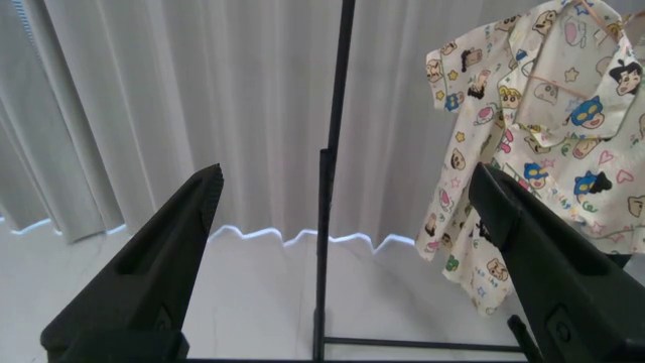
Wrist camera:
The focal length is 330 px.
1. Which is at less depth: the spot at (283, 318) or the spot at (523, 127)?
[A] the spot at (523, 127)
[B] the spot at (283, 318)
A
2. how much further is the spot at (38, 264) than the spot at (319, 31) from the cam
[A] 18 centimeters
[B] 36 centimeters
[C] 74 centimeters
A
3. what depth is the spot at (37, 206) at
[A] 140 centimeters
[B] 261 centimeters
A
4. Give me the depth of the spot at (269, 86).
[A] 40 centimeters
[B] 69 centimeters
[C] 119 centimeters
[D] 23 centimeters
C
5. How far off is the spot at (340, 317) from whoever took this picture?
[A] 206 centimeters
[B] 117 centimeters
B
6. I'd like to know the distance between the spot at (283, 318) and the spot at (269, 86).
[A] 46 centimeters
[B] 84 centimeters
B
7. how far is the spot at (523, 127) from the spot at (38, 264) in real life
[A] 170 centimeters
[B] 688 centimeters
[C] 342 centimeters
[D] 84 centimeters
A
